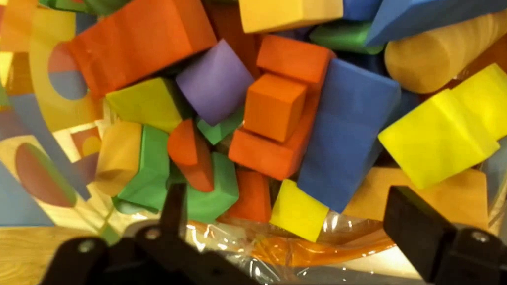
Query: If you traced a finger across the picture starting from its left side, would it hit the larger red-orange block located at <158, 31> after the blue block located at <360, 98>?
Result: no
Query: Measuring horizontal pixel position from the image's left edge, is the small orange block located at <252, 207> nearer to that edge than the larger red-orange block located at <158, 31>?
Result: no
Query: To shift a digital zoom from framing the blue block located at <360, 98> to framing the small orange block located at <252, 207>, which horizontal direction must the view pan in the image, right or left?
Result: left
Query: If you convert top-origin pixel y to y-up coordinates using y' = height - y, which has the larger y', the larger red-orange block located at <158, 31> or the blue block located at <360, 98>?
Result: the larger red-orange block
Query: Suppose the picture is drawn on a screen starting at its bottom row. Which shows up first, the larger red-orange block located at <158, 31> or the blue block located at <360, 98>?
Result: the blue block
